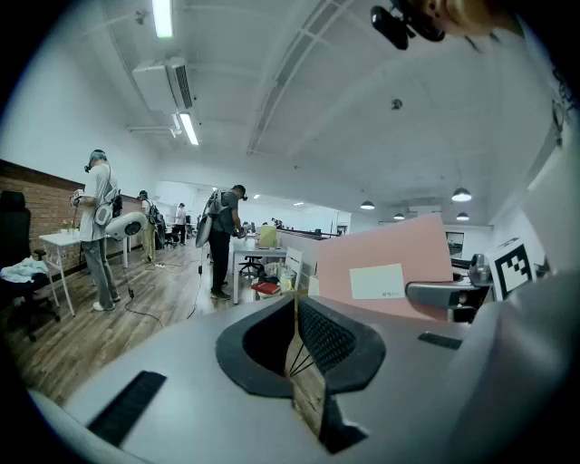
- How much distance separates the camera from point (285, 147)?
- around 368.4cm
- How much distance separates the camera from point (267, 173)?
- around 419.8cm
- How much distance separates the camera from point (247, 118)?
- around 245.8cm
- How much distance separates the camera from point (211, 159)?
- around 361.3cm
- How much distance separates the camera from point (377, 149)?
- around 305.2cm
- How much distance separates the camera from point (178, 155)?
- around 317.8cm
